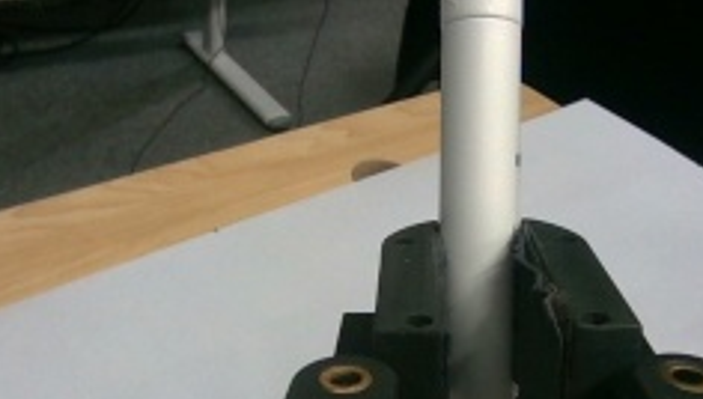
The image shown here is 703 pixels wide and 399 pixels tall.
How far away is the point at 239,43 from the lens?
78.95 inches

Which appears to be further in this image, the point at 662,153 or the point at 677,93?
the point at 677,93

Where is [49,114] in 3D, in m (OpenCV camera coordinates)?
(-0.684, -0.189, 1.573)

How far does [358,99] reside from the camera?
185.1 cm

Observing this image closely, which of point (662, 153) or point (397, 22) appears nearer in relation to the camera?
point (662, 153)

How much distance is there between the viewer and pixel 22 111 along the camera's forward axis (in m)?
1.564

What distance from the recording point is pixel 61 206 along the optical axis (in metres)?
0.423

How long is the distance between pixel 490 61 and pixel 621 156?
1.602ft

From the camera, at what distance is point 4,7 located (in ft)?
6.366

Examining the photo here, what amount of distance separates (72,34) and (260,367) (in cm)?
180.7

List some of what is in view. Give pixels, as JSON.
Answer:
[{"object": "white pen", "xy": [481, 198]}]

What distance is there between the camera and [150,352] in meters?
0.316

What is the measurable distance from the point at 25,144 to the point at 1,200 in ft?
0.640

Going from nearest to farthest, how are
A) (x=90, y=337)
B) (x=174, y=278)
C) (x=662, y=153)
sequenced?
(x=90, y=337) → (x=174, y=278) → (x=662, y=153)

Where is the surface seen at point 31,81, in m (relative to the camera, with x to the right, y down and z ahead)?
(-0.766, -0.278, 1.672)

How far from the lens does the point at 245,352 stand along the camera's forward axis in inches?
12.70

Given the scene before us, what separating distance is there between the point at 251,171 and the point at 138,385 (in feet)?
0.697

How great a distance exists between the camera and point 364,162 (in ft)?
1.679
